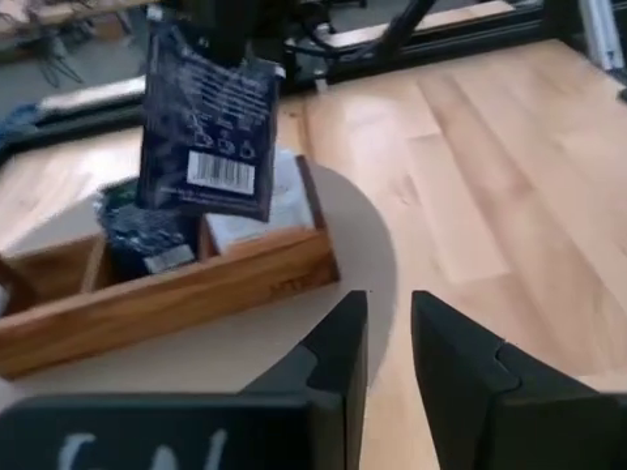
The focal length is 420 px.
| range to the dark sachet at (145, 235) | 0.306m |
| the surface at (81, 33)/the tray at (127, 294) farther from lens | the surface at (81, 33) |
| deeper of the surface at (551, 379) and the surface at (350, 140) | the surface at (350, 140) |
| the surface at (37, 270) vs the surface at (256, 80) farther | the surface at (37, 270) |
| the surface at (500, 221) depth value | 0.308m |
